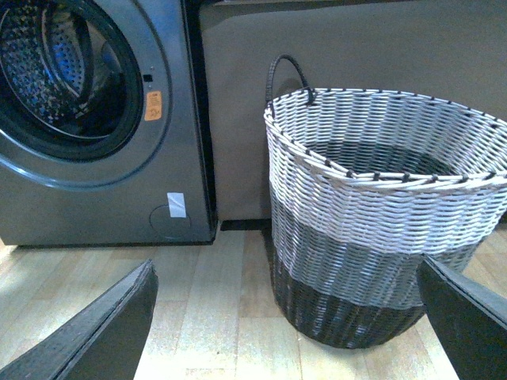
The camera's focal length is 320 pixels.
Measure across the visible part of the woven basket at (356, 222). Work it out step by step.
Real size ~ 50.7 cm
Edges: (385, 90), (385, 341)
Size in pixels = 341 - 90 = 251 px
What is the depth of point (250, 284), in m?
0.788
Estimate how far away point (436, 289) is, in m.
0.090
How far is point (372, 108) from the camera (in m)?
0.681
